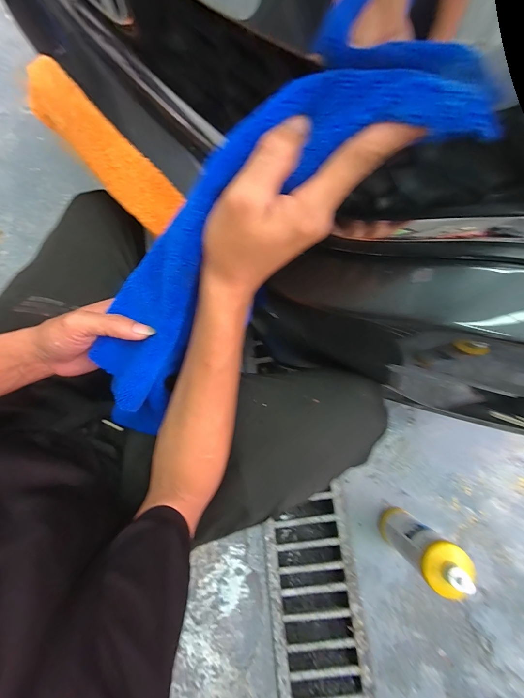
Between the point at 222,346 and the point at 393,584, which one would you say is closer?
the point at 222,346

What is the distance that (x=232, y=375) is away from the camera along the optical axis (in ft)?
0.95

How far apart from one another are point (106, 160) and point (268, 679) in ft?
3.32

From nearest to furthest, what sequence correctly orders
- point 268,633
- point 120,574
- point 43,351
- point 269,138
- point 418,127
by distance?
point 418,127 → point 269,138 → point 120,574 → point 43,351 → point 268,633

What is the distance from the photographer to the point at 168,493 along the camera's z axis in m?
0.30

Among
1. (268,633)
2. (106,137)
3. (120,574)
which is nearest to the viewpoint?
(120,574)

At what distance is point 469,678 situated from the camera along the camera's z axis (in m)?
0.60

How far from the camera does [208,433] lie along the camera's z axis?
0.29 m

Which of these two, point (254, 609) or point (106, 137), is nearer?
point (106, 137)

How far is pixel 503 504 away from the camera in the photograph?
2.203ft

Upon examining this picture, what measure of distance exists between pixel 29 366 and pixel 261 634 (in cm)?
73.9

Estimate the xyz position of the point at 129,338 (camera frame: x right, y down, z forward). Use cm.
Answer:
(-12.9, -1.1, 27.9)

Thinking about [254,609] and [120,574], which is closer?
[120,574]

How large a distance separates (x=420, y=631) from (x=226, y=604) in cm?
43.8

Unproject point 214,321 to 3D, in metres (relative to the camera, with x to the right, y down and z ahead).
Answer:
(-0.041, -0.024, 0.248)

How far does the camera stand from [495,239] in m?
0.19

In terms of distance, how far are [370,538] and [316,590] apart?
169 mm

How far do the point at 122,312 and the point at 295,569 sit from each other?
0.71 meters

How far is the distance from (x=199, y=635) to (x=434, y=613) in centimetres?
52.5

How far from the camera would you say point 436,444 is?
0.72m

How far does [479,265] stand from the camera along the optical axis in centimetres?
20.4

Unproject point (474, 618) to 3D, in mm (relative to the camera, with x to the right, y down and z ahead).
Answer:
(478, 605, 643)

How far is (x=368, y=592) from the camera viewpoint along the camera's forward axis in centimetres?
67.1
